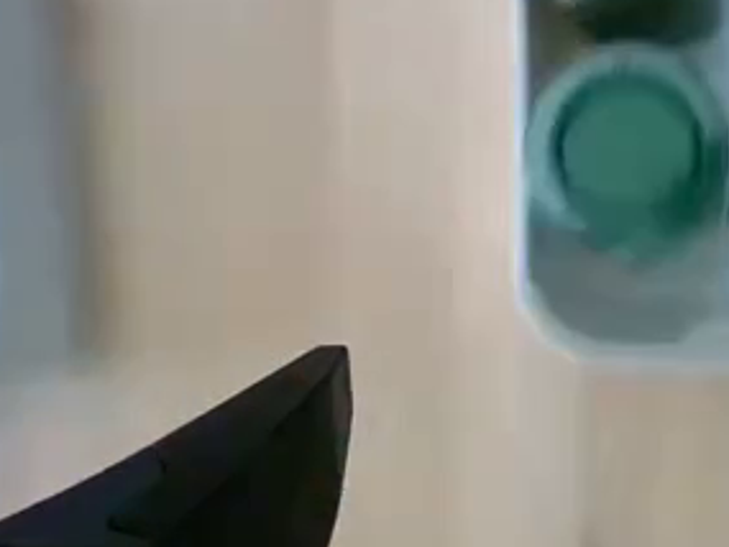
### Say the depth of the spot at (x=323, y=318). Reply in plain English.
The distance between the lens and the spot at (x=323, y=318) is 30.8 cm.

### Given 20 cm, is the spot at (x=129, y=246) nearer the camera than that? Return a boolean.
false

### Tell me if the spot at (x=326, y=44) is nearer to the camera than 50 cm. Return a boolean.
true

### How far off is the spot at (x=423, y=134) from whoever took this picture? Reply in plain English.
Relative to the camera, the spot at (x=423, y=134) sits at a depth of 29.0 cm.

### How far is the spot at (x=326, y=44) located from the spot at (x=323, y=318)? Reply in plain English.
distance from the spot at (x=326, y=44) to the spot at (x=323, y=318) is roughly 9.9 cm

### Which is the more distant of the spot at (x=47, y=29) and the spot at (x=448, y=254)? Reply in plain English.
Of the spot at (x=47, y=29) and the spot at (x=448, y=254), the one with the larger depth is the spot at (x=47, y=29).

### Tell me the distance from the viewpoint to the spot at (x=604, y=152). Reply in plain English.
The camera is separated from the spot at (x=604, y=152) by 16.1 cm.

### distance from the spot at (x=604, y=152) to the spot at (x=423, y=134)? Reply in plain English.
The segment joining the spot at (x=604, y=152) and the spot at (x=423, y=134) has a length of 13.4 cm.

